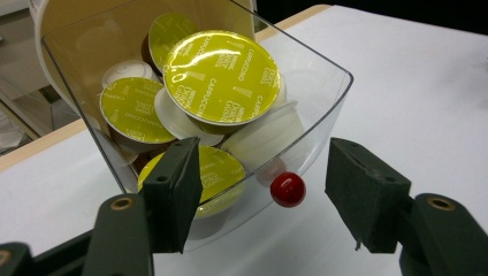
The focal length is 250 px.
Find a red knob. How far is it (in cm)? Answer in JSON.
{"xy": [288, 189], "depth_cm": 11.5}
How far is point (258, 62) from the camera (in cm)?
15.0
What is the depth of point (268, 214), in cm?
23.9
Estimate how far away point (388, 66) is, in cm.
37.3
